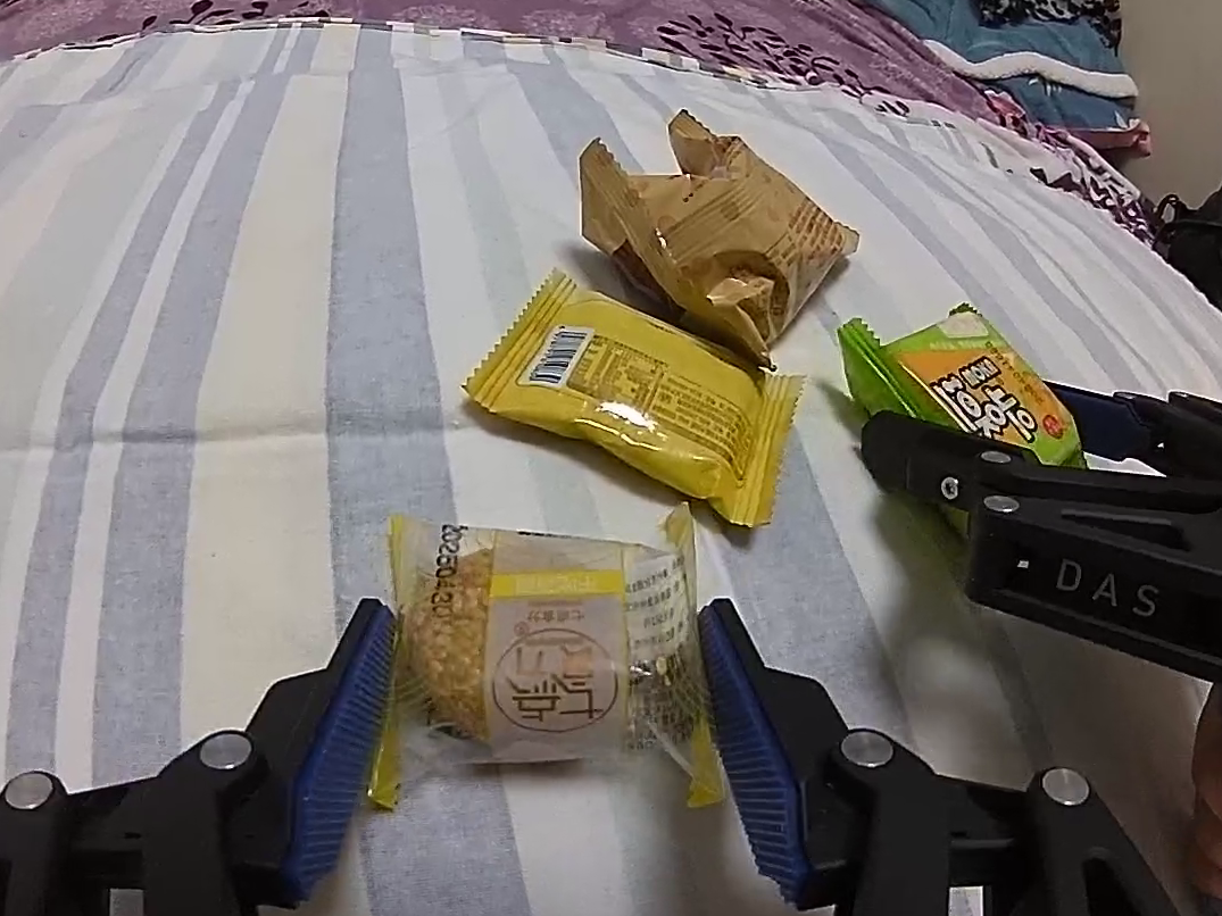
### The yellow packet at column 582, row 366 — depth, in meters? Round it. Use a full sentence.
Relative to the camera, the yellow packet at column 582, row 366 sits at a depth of 0.17m.

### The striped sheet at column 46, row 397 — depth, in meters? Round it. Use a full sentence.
Relative to the camera, the striped sheet at column 46, row 397 sits at a depth of 0.15m.

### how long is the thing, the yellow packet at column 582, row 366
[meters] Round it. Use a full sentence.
The estimate for the length of the yellow packet at column 582, row 366 is 0.07m.

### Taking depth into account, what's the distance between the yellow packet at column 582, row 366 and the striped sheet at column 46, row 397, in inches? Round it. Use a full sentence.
A straight line from the yellow packet at column 582, row 366 to the striped sheet at column 46, row 397 would be 5in long.

